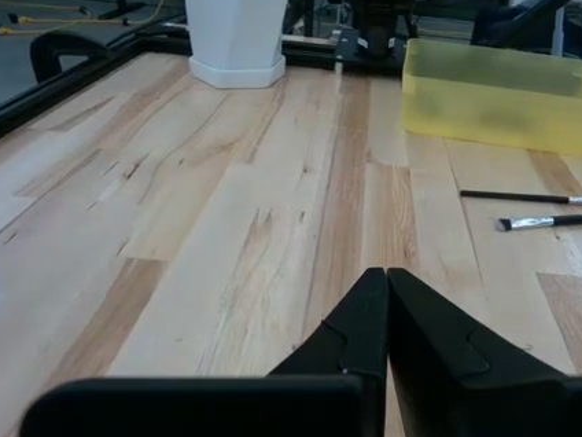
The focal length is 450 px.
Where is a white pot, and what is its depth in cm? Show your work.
Pixel: (238, 22)
Edge pixels: (187, 24), (282, 24)
Size in the image = 282 - 187 = 95 px
Actual size: about 12.2 cm
Distance = focal length * actual size / size in the image = 450 * 12.2 / 95 = 57.8 cm
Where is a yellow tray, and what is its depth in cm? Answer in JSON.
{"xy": [511, 91], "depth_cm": 47.7}
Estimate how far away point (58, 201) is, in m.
0.357
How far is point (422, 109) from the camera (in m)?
0.504
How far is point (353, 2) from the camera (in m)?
0.667
